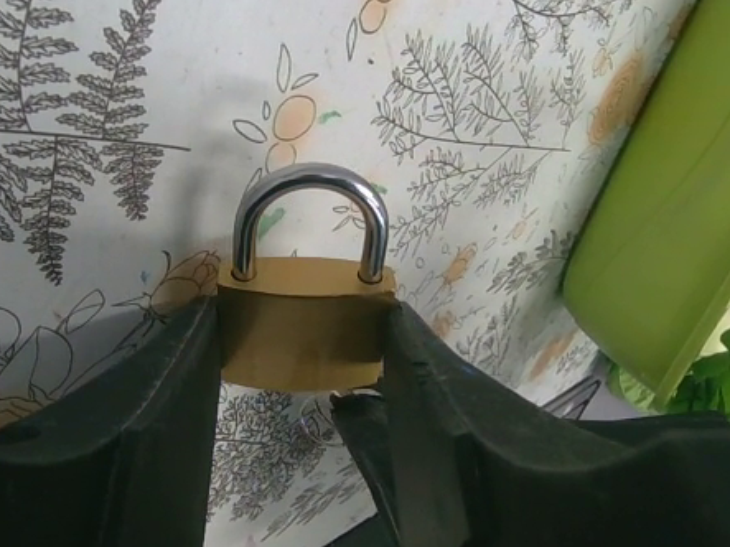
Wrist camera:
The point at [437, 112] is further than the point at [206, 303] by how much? Approx. 5.0 cm.
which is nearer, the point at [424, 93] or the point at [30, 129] The point at [30, 129].
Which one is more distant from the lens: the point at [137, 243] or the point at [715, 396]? The point at [715, 396].
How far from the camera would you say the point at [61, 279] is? Approx. 11.4 cm.
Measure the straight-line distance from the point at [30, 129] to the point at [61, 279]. Approx. 3.1 cm.
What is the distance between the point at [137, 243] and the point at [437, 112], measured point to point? Approx. 9.9 cm.
